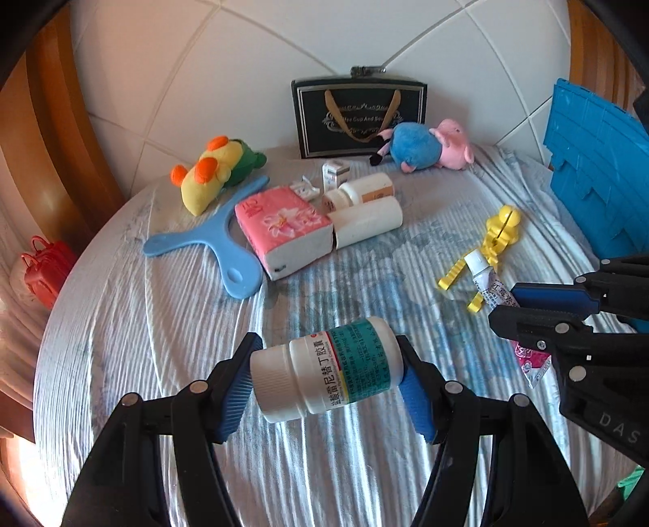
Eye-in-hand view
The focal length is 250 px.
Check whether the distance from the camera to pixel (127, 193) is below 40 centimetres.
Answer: nope
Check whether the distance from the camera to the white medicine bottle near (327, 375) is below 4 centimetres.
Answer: nope
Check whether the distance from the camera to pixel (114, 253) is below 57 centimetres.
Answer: yep
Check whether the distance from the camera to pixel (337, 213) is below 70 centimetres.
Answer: yep
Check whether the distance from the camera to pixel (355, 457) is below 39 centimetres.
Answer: yep
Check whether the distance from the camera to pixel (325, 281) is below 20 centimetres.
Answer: nope
